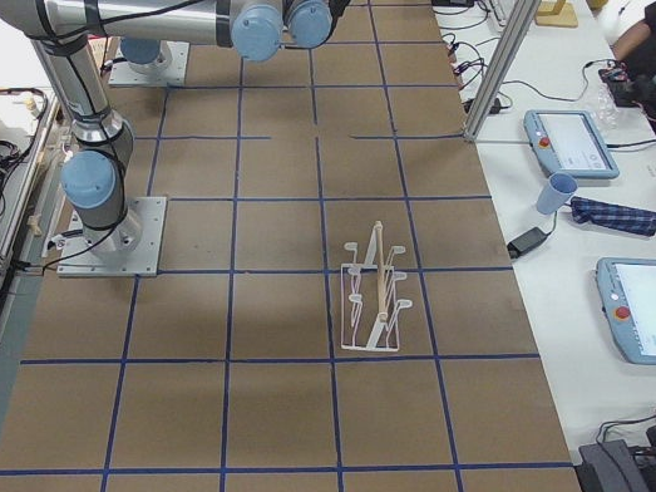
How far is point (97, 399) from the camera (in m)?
1.022
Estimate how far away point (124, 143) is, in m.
1.113
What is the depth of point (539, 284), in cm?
125.0
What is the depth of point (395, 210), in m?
1.275
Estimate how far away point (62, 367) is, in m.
1.056
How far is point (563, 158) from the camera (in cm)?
143.5
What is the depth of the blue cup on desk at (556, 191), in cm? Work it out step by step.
Endpoints: (541, 209), (570, 173)
Physical span: about 12.7 cm
Span in the image = sqrt((570 - 541)^2 + (209 - 173)^2) = 46 px
Focal length: about 460 px
Distance from the camera = focal length * physical span / span in the image = 460 * 12.7 / 46 = 127.0 cm
